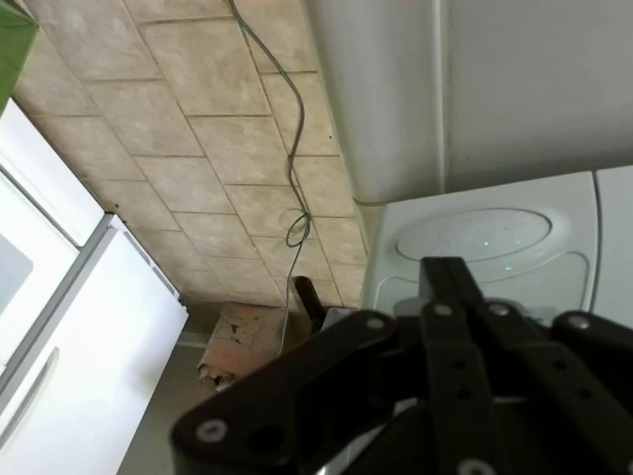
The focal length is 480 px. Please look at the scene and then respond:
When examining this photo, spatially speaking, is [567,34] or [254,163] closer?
[567,34]

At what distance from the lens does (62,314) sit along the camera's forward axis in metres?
1.937

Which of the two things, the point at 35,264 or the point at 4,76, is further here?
the point at 35,264

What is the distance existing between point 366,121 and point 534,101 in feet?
0.236

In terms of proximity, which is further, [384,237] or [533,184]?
[384,237]

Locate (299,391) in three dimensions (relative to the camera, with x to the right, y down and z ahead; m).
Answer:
(-0.003, 0.030, 0.095)

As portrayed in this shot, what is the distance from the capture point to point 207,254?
92.02 inches

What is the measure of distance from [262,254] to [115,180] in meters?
0.665

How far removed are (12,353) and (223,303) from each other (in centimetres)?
109.2

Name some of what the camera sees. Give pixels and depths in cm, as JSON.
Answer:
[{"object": "large oval button", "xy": [475, 231], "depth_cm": 19.7}]

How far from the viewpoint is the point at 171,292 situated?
263.3 cm

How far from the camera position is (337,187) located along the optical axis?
170.8 cm

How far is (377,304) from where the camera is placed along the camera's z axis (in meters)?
0.202

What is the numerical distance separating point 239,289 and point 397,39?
7.988 ft

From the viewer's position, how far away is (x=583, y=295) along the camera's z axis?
16.2 centimetres

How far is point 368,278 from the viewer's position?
0.214 meters

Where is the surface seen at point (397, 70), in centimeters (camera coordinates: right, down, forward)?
(3.3, -6.8, 19.5)

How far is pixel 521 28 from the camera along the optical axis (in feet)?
0.561
